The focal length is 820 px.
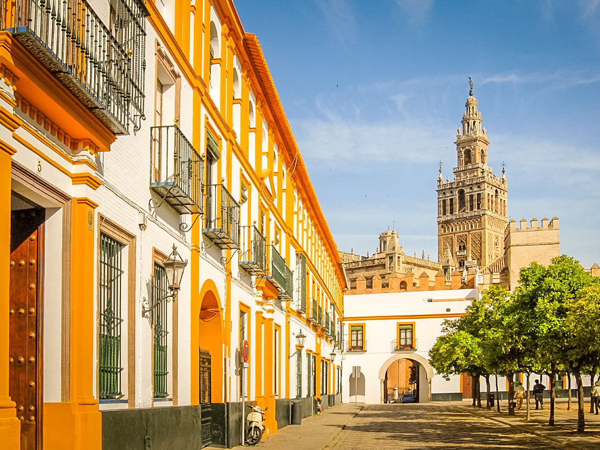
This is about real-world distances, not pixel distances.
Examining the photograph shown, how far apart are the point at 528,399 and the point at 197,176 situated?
21.1 meters

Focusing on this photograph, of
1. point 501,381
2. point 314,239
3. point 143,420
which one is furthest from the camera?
point 501,381

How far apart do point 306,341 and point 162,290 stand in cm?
2216

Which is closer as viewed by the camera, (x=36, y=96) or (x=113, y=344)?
(x=36, y=96)

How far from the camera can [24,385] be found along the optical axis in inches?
336

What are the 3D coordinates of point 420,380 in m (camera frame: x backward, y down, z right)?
(-60.04, 11.37, 8.82)

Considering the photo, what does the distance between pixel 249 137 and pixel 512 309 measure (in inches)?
459

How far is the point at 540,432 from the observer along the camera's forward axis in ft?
78.1

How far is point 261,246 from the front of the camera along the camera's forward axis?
20936mm

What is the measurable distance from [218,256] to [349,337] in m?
45.6

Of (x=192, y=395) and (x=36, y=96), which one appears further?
(x=192, y=395)

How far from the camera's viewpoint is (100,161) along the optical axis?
979 cm

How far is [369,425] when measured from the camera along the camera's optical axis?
1151 inches

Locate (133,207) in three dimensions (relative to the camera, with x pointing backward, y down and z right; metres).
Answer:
(-11.19, -0.24, -2.27)

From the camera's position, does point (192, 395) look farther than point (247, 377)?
No

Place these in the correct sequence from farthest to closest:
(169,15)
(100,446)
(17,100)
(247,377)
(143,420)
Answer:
(247,377) → (169,15) → (143,420) → (100,446) → (17,100)

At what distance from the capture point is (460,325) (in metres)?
46.0

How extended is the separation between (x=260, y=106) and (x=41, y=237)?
14276 mm

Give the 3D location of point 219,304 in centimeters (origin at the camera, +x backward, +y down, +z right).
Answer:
(-1662, 160, -163)

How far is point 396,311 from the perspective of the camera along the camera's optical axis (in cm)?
6035

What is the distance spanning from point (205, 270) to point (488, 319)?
24.5 m

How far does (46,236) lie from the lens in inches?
347

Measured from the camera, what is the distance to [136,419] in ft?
35.1
